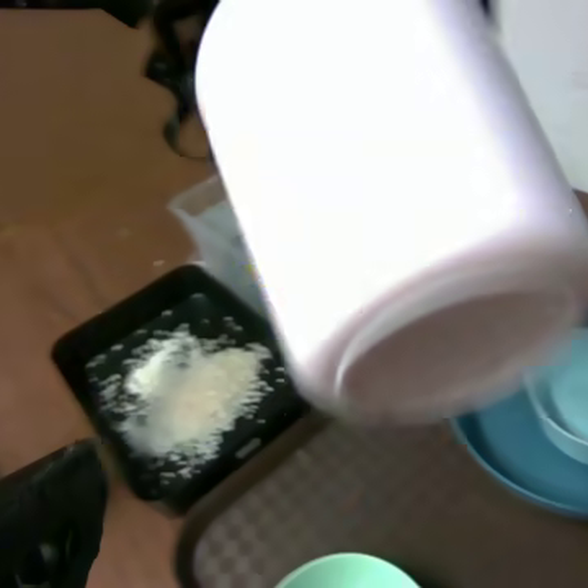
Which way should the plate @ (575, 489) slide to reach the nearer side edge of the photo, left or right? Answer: right
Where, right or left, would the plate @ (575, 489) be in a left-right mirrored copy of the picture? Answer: left
